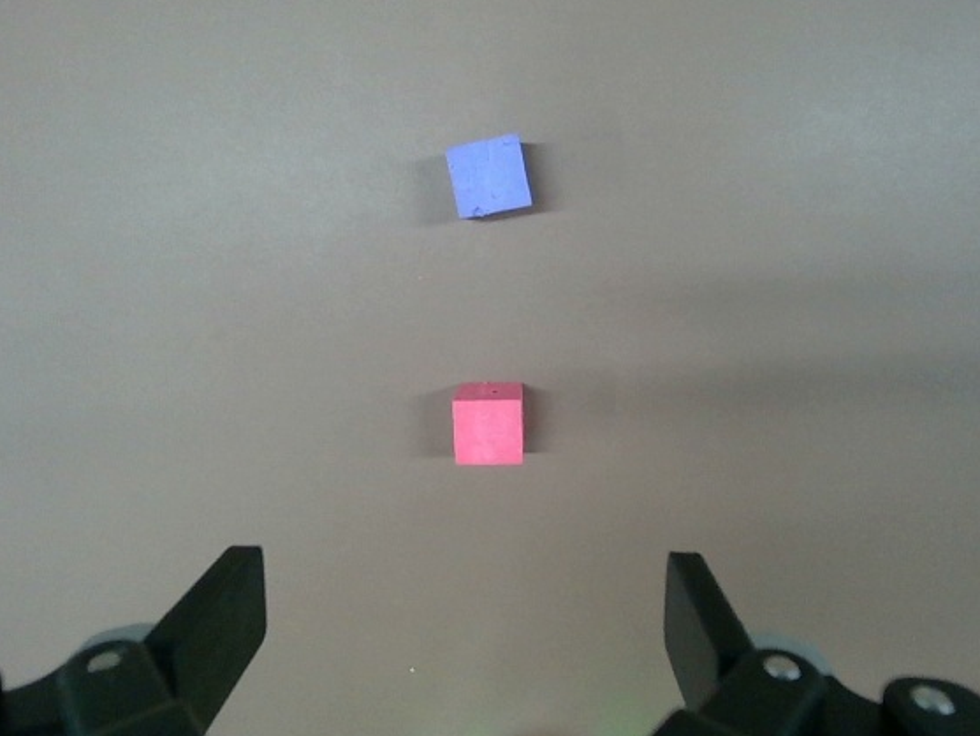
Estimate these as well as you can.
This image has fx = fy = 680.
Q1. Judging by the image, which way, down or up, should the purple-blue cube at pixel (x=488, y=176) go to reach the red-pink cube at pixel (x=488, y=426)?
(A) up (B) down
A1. B

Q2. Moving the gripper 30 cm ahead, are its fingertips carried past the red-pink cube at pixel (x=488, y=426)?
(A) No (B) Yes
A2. A

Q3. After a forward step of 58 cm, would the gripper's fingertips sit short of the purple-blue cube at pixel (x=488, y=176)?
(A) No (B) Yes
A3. A

